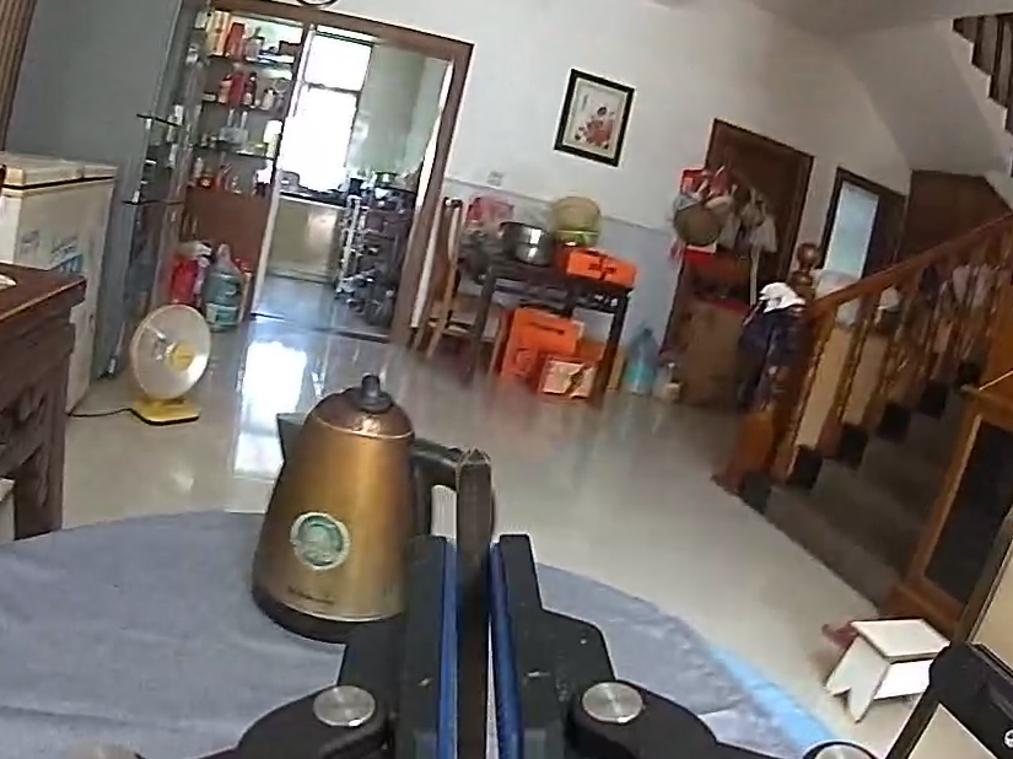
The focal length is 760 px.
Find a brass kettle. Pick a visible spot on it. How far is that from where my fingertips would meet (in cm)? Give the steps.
Where the fingertips would meet: pixel (457, 560), depth ≈ 13.1 cm
Brass kettle: pixel (354, 488), depth ≈ 64.0 cm
Ahead = object depth − fingertip depth = 64.0 − 13.1 = 50.9 cm
Right of the fingertips ≈ -9.0 cm
Down from the fingertips ≈ 7.2 cm
Straight-line distance = √(ahead² + right² + down²) = √(50.9² + (-9.0)² + 7.2²) = 52.2 cm
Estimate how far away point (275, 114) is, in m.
4.532
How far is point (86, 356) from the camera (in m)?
2.625
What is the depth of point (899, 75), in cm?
464.2
